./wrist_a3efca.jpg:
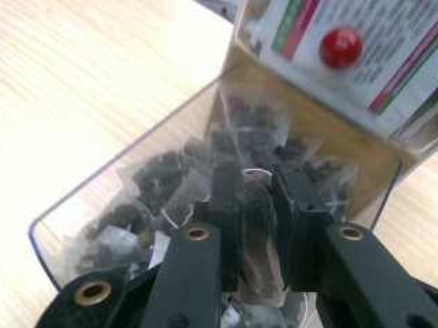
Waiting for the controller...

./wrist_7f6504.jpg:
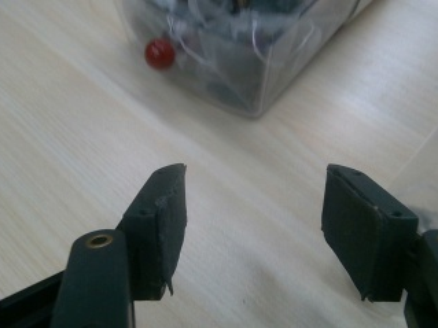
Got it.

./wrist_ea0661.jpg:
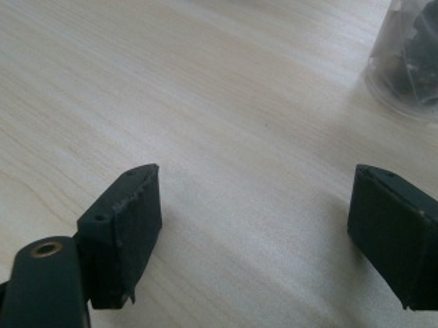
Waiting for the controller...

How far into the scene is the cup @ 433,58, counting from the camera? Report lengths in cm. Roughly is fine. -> About 11cm.
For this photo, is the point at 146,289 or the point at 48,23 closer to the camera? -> It's the point at 146,289.
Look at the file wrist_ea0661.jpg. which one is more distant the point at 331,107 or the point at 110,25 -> That would be the point at 110,25.
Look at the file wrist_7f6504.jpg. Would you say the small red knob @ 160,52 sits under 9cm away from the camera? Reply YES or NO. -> NO
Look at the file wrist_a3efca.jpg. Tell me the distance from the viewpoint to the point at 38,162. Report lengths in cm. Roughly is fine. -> 21cm or so.
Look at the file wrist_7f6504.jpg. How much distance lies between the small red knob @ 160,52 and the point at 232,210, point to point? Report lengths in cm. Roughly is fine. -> Estimated: 10cm.
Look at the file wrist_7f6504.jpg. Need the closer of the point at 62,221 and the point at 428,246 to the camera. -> The point at 428,246, I think.
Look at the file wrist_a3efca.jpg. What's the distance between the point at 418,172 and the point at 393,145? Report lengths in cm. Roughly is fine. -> The distance is about 20cm.
